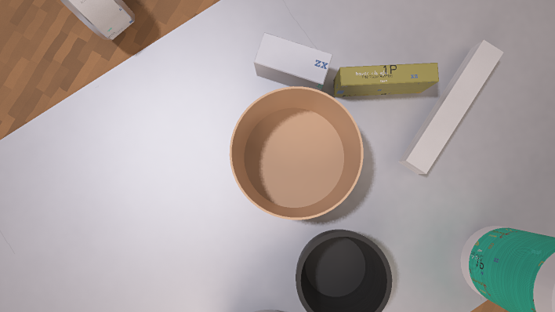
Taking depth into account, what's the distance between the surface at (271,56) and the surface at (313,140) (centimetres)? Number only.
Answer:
8.5
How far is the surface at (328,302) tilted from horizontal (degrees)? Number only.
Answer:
78
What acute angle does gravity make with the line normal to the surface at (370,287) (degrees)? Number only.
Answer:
80
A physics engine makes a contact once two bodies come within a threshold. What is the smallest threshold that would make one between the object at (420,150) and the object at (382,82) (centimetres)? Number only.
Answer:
1.7
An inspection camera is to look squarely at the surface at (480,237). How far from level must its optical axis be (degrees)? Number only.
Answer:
0
